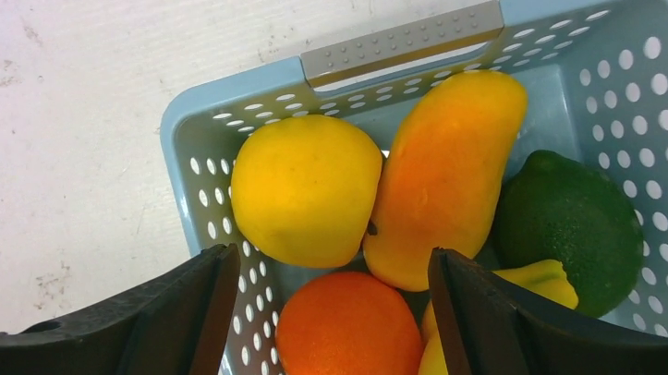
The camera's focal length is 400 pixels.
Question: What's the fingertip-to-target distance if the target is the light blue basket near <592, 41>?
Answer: ~16.2 cm.

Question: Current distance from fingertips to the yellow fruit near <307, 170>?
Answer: ~4.4 cm.

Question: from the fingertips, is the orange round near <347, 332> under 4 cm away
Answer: No.

